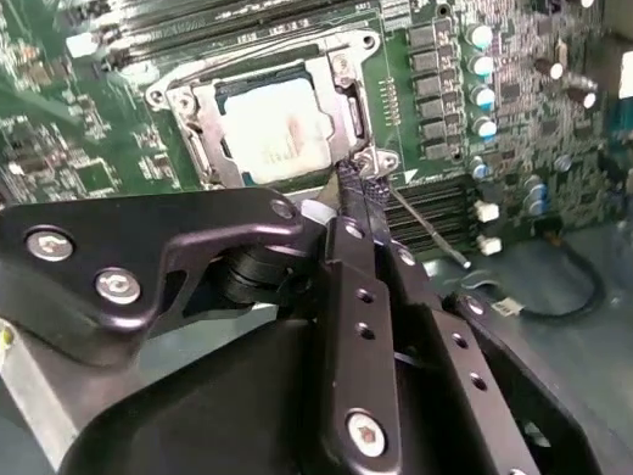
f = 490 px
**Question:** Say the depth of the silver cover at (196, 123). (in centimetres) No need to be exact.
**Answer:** 21cm from the camera.

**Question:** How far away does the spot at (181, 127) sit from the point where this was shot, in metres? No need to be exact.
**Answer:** Depth: 0.21m.

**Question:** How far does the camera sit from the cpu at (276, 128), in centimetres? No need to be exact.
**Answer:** Estimated at 21cm.

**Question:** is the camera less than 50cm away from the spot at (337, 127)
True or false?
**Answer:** true

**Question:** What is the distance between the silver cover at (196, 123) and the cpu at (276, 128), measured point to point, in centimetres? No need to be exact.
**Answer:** It's about 4cm.

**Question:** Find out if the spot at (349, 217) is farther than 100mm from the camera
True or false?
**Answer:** true

